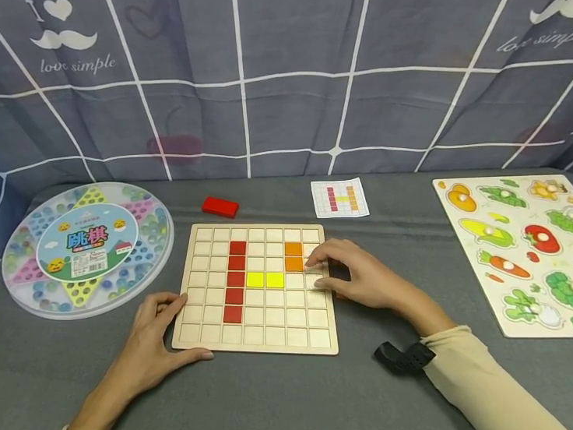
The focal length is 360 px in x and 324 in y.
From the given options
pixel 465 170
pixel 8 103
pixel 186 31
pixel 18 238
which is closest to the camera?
pixel 186 31

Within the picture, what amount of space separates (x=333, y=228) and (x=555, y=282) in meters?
0.311

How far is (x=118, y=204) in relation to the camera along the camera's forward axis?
618mm

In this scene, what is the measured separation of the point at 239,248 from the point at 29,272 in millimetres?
339

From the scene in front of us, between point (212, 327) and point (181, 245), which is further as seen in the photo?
point (181, 245)

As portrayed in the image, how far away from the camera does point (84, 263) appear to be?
539 mm

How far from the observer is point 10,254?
54.8 centimetres

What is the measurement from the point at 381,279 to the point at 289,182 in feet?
0.931

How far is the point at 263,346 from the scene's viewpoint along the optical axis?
0.494 metres

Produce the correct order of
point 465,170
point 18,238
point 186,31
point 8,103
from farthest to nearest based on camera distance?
point 465,170, point 18,238, point 8,103, point 186,31

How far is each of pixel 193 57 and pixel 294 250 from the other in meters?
0.351

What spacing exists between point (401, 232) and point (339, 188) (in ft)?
0.444

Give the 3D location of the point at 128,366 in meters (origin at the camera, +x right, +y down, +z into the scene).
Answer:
(-0.188, 0.200, 0.418)

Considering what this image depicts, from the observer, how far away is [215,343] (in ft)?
1.608

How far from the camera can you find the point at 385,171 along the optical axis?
710mm

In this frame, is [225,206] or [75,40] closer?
[75,40]

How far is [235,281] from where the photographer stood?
1.801ft

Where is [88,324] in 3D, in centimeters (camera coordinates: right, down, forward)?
(-28.6, 17.8, 49.7)

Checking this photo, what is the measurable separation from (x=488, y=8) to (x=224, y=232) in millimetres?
487

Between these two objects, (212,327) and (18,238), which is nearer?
(212,327)

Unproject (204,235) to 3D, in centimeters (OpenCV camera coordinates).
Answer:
(-13.7, 3.8, 59.6)

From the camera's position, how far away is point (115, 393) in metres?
0.395

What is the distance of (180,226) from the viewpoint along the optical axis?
23.78 inches
